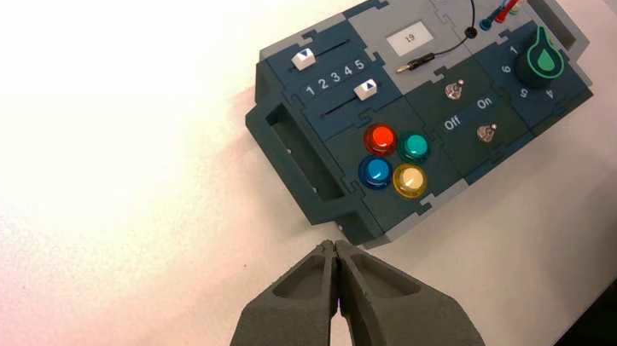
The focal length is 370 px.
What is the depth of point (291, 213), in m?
0.41
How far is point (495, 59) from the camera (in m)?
0.40
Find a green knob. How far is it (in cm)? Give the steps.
Location: (541, 63)
Edges: (526, 85), (552, 46)
Size in pixels = sqrt((552 - 526)**2 + (85 - 46)**2) = 47 px
Actual size ~ 5.0 cm
Depth = focal length * actual size / size in pixels = 370 * 5.0 / 47 = 39.4 cm
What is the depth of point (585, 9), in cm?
55.7
